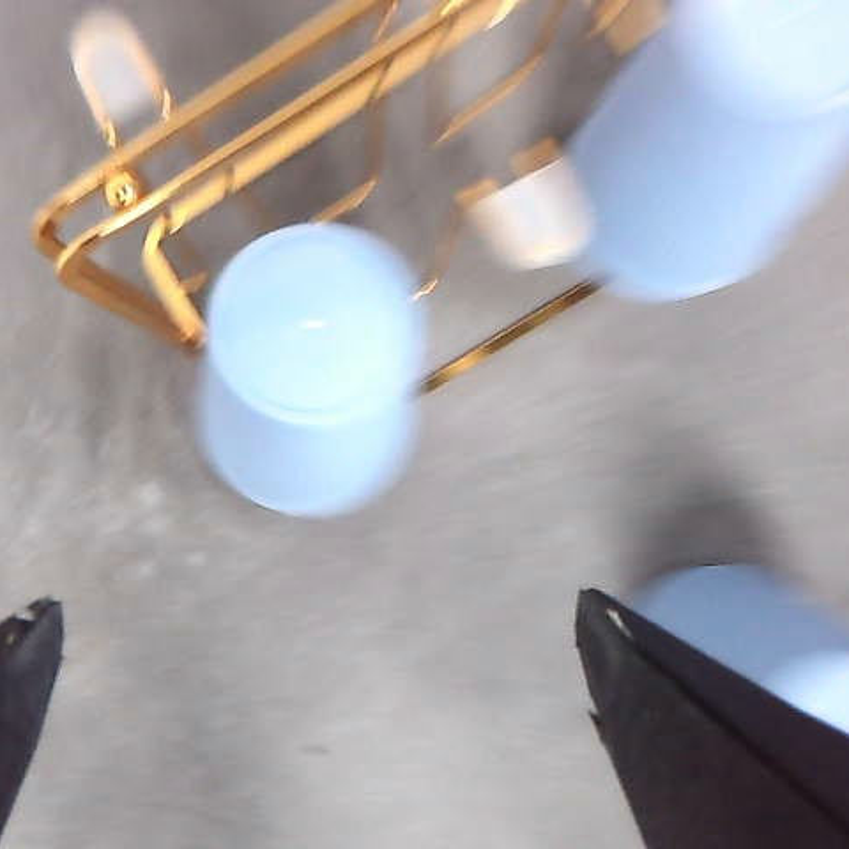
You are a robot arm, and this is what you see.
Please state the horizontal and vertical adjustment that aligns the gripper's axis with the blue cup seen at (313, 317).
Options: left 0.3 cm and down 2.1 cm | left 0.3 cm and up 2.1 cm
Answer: left 0.3 cm and up 2.1 cm
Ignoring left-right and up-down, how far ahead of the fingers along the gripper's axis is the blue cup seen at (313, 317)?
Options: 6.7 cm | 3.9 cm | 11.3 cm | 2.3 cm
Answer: 11.3 cm
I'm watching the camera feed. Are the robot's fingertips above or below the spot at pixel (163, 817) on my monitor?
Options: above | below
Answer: above
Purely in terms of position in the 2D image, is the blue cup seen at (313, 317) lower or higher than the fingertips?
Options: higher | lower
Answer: higher
